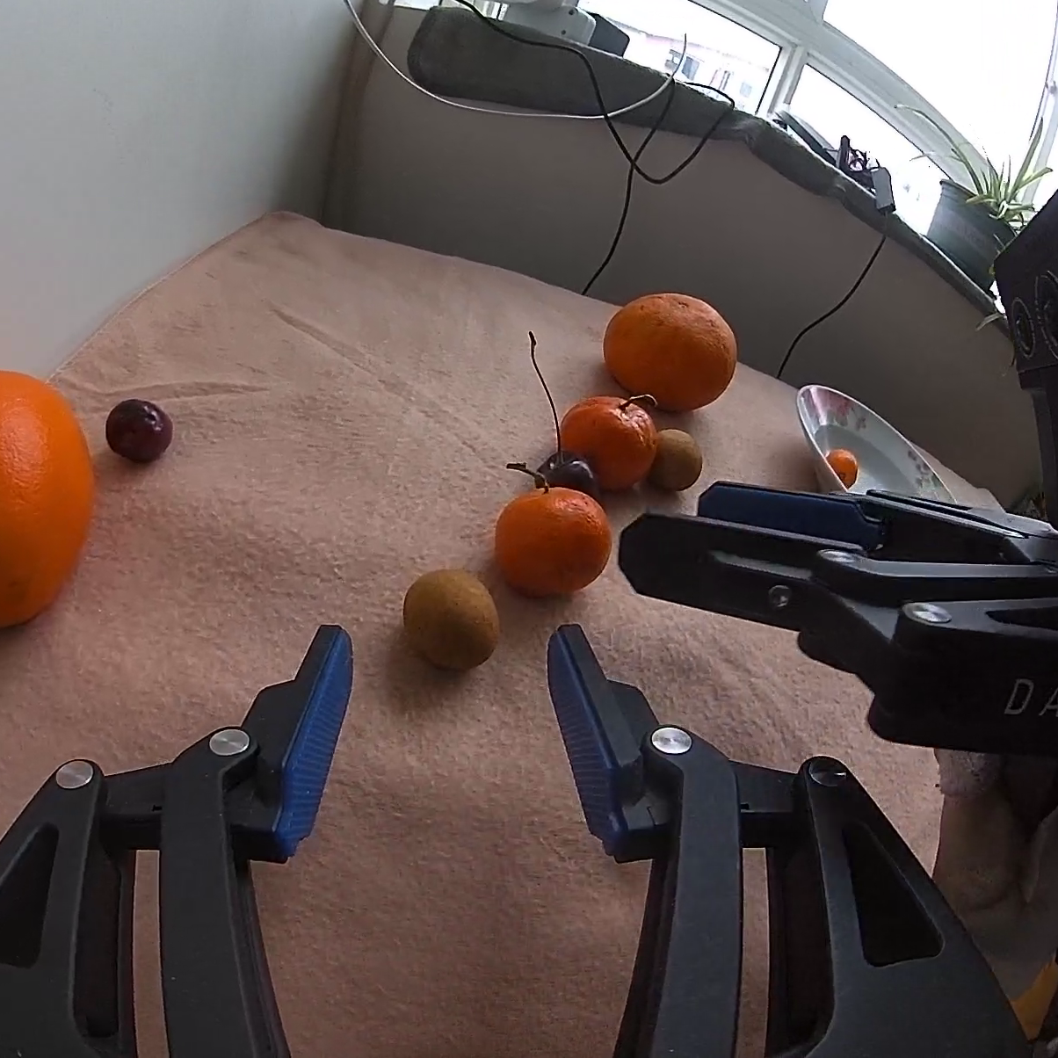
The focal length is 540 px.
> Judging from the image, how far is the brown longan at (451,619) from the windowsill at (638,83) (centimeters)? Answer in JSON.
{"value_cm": 46.8}
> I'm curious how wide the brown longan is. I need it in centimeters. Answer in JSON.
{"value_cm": 2.5}
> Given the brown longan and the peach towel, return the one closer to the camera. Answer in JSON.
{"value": "brown longan"}
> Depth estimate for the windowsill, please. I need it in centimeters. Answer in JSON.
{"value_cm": 34.1}
